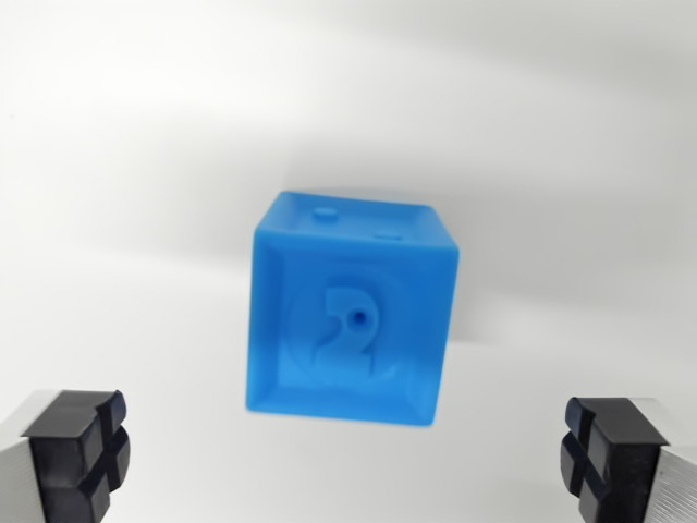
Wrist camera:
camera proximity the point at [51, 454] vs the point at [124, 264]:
the point at [51, 454]
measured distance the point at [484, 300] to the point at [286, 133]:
92 millimetres
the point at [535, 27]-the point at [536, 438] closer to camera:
the point at [535, 27]
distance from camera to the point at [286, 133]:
186 millimetres
